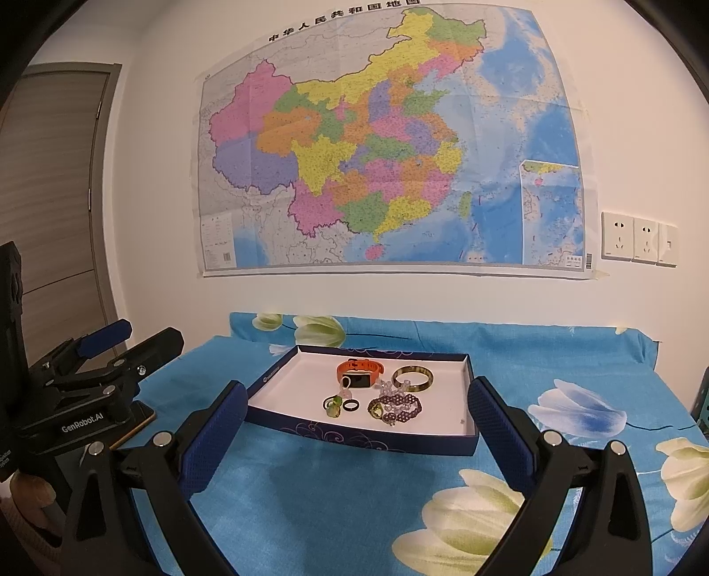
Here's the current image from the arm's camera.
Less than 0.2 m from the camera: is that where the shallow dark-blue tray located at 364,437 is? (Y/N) N
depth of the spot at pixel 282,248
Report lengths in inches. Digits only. 22.7
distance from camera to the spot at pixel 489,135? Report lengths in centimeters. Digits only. 36.6
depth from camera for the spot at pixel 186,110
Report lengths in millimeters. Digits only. 561
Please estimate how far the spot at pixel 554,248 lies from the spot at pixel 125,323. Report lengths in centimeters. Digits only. 61.3
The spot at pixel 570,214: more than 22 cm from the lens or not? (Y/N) Y
